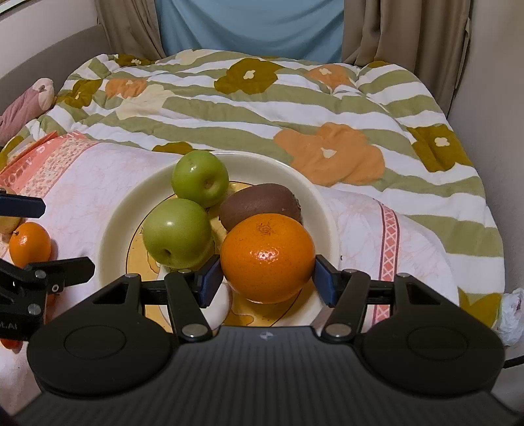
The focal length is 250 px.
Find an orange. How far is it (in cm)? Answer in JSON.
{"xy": [268, 253], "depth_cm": 11.8}
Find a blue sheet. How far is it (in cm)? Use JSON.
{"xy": [286, 29], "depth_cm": 110.3}
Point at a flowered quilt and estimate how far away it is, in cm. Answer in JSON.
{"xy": [368, 130], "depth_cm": 59.6}
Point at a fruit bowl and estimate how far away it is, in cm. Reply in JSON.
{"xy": [121, 255], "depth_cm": 18.8}
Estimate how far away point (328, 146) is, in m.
0.58
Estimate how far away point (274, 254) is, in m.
0.12
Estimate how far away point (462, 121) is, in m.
0.83
